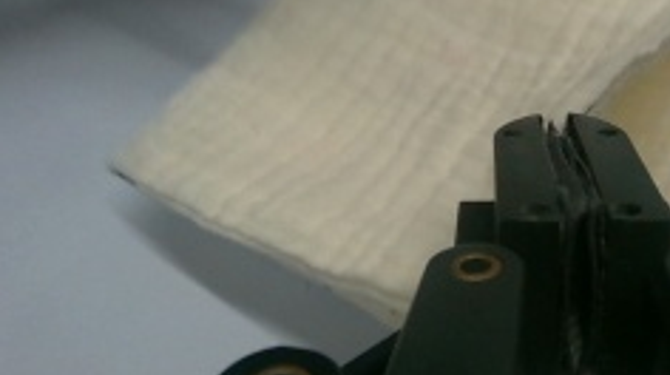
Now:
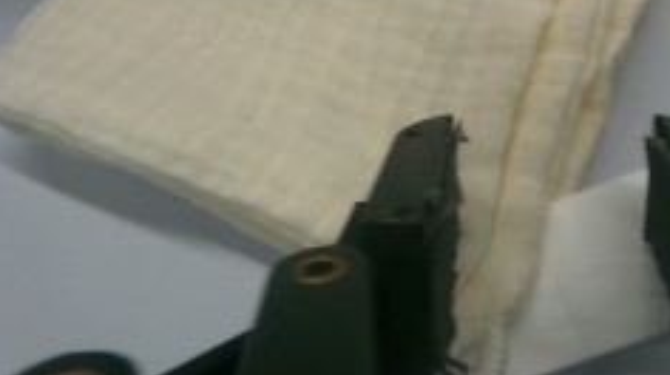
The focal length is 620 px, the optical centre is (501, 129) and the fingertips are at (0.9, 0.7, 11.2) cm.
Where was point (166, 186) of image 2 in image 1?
[287, 263]
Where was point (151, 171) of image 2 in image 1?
[274, 250]
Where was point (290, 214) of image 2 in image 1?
[398, 284]
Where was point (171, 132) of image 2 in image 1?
[295, 213]
